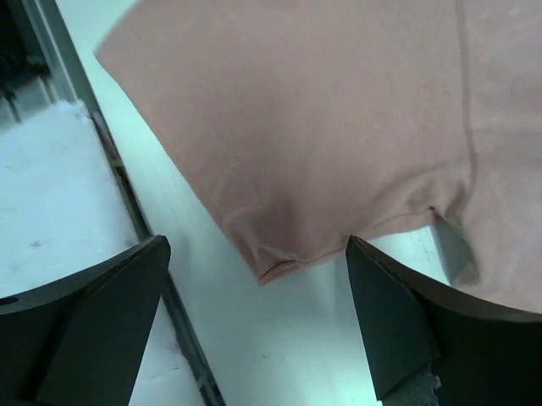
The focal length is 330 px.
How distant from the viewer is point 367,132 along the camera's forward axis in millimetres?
162

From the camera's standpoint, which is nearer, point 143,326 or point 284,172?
point 143,326

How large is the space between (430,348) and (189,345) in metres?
0.167

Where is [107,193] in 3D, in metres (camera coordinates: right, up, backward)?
(-0.096, 0.009, -0.194)

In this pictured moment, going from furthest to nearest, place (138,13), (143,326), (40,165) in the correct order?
1. (40,165)
2. (138,13)
3. (143,326)

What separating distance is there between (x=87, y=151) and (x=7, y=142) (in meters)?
0.058

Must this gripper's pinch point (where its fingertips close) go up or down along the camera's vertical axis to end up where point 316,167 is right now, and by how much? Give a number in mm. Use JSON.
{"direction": "up", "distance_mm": 37}

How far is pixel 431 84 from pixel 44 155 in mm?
219

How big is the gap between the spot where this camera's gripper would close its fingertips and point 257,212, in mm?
33

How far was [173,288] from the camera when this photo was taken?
20.0 cm

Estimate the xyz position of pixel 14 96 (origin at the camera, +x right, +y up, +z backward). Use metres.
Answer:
(-0.159, 0.069, -0.203)

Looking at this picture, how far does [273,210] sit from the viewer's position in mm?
177

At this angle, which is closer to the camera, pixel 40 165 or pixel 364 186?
pixel 364 186

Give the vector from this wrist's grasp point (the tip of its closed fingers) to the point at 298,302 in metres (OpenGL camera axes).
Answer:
(0.021, -0.035, -0.033)

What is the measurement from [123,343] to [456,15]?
18.6 centimetres

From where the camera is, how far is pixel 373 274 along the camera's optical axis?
10.6 centimetres

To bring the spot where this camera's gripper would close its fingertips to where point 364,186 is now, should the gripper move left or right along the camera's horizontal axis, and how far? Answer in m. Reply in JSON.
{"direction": "right", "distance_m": 0.053}

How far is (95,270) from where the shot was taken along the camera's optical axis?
0.100m

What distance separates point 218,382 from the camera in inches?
7.95

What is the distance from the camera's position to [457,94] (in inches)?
5.93

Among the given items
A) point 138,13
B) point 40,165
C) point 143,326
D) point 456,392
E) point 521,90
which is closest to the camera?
point 456,392

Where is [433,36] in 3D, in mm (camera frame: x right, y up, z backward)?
(74, 78, -149)

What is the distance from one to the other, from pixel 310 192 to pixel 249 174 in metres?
0.034

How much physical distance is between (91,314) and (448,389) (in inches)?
3.27

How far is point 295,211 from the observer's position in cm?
17.4

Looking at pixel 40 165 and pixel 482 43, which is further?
pixel 40 165

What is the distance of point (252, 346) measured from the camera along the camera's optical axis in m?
0.193
